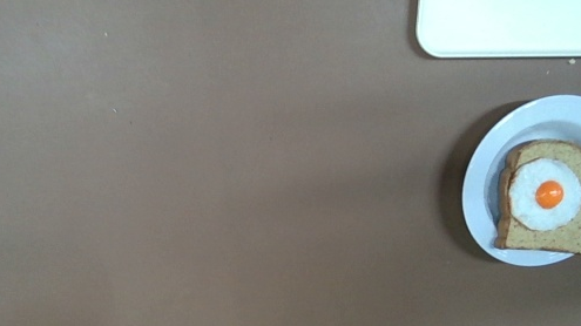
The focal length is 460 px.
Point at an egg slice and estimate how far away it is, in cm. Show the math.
Pixel: (544, 188)
Edges: (545, 158), (545, 230)
Size in the image = 230 − 158 = 72 px
Real size ≈ 8.9 cm
Depth = focal length × real size ÷ size in the image = 460 × 8.9 ÷ 72 = 56.9 cm
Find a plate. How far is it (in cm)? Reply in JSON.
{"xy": [578, 120], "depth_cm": 54.7}
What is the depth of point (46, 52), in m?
0.52
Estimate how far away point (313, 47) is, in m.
0.54
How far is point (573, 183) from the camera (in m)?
0.56
